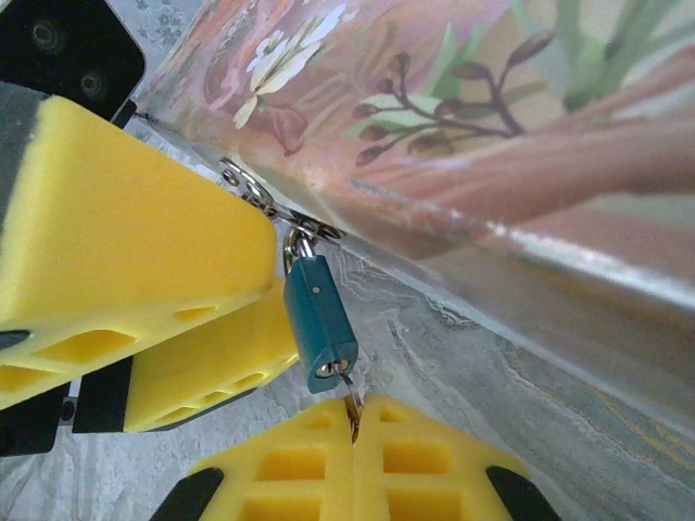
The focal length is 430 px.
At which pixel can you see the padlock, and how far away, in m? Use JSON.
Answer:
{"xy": [318, 321], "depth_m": 0.091}

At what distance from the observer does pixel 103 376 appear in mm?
122

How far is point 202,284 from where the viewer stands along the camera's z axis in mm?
64

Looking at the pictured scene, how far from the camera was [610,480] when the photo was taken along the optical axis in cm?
9.1

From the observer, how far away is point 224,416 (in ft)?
0.61

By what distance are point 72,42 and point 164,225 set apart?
3.88 inches

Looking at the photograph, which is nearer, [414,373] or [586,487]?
[586,487]

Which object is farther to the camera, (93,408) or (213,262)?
(93,408)

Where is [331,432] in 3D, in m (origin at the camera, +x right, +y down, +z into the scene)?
(-0.003, 0.031, 0.076)

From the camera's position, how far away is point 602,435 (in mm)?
96

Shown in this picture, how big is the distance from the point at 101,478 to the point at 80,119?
23.8 cm

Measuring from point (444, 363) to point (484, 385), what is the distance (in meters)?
0.01

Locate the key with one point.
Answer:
(351,393)

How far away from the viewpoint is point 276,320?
119 mm

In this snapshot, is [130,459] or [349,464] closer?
[349,464]

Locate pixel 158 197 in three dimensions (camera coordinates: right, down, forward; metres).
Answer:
(-0.029, -0.010, 0.064)

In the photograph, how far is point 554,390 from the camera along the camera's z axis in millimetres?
106

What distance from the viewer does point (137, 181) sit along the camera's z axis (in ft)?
0.20
